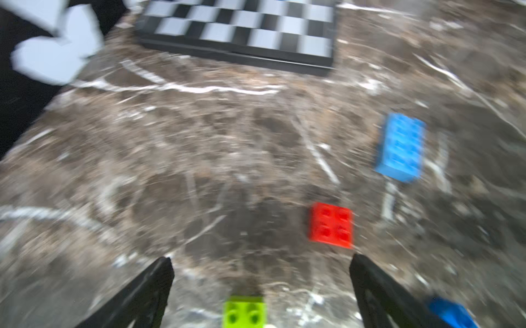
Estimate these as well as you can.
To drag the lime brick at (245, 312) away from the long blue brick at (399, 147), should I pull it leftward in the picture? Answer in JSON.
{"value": "yes"}

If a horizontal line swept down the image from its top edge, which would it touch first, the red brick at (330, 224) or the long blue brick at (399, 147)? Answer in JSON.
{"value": "the long blue brick"}

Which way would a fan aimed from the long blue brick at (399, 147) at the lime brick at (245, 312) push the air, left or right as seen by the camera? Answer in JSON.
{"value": "left"}

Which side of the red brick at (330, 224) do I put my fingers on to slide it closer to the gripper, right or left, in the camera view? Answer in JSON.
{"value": "right"}

